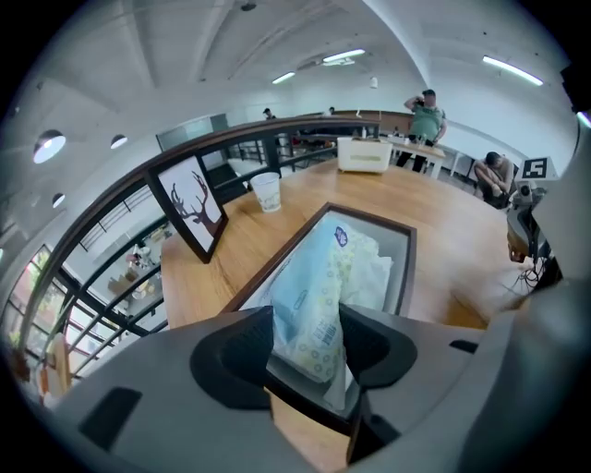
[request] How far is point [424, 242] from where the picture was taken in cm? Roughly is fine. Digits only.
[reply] 26
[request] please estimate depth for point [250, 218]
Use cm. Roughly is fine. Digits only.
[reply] 38
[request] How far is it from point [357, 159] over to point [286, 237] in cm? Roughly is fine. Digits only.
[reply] 45
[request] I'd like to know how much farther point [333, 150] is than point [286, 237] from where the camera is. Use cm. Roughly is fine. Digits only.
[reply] 66
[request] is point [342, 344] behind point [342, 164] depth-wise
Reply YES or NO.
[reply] NO
